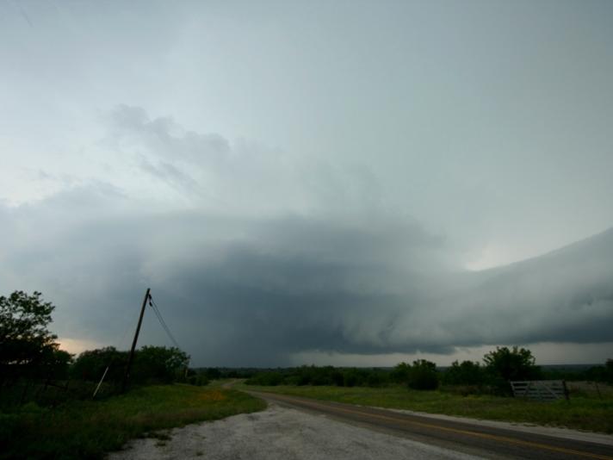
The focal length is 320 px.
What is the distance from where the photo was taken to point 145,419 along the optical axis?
14.7m

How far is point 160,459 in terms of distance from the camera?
9.05 meters

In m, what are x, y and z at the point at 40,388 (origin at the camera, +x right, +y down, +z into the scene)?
(-17.85, 10.67, 20.98)

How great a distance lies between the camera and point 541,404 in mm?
23713

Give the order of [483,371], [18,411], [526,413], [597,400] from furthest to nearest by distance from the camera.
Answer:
[483,371], [597,400], [526,413], [18,411]

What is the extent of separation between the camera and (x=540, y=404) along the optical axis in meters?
23.7

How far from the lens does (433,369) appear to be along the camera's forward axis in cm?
5061

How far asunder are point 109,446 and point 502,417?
20042 millimetres

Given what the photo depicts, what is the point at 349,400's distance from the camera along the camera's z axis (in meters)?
36.7

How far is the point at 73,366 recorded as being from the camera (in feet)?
188

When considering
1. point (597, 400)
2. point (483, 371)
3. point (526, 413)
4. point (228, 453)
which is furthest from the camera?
point (483, 371)

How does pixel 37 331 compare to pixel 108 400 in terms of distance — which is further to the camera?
pixel 108 400

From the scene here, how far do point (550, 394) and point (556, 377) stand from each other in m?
36.9

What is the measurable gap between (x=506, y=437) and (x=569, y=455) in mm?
3428

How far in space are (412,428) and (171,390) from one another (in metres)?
27.1

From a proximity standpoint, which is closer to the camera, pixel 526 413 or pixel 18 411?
pixel 18 411

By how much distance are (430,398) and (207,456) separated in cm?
3070

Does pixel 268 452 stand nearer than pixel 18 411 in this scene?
Yes

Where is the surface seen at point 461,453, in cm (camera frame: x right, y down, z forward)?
(472, 685, 968)

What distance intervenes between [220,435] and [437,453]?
8.75m

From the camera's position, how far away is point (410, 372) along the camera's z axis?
49975 millimetres

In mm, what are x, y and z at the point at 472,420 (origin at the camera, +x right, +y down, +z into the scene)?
(9320, 10778, 17845)

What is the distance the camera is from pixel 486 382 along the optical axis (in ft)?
124
